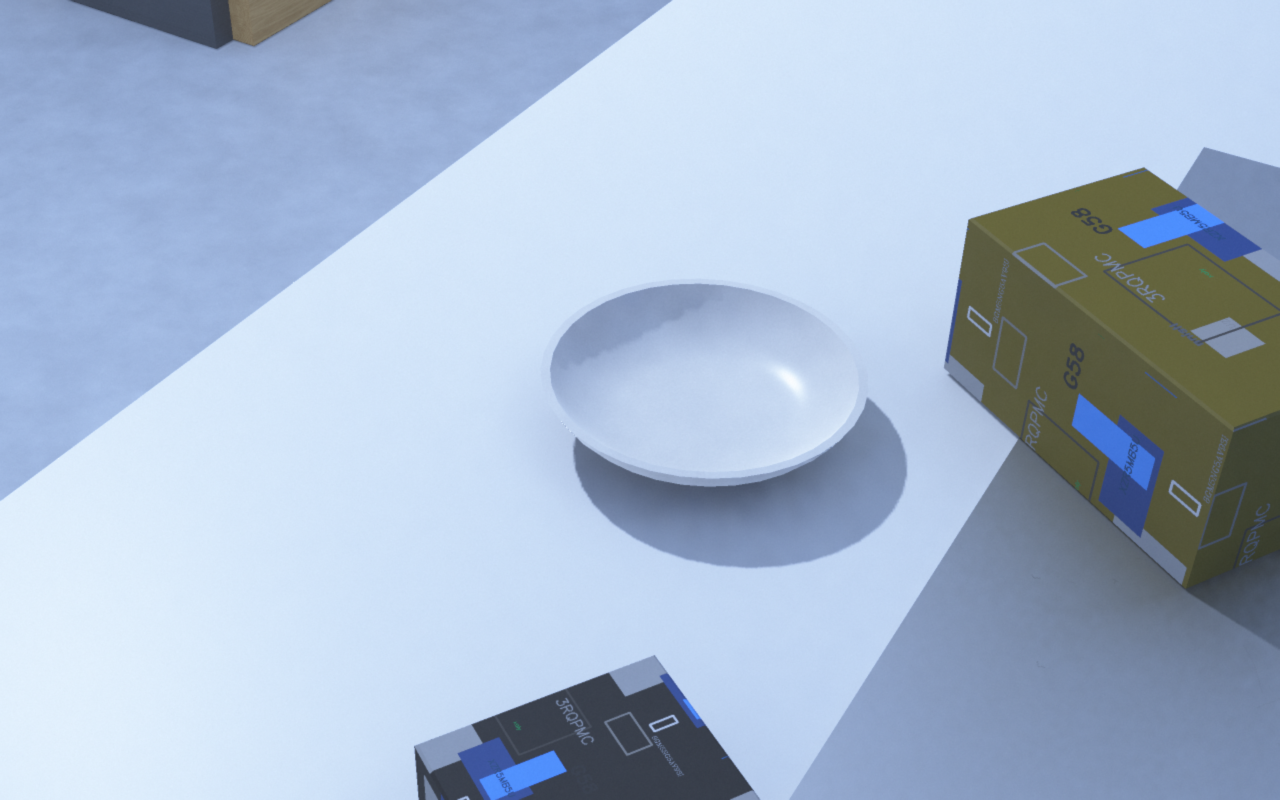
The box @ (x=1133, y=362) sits 51.2 centimetres from the camera.
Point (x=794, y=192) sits 69.2 centimetres from the camera.
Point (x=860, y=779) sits 46.1 centimetres from the camera.
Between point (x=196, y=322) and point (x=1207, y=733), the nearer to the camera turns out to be point (x=1207, y=733).
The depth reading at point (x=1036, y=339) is 55.0 centimetres.
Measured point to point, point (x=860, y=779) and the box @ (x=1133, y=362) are 14.8 centimetres apart.
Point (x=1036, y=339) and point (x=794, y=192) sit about 16.7 centimetres from each other.
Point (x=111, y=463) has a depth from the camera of 55.4 centimetres.
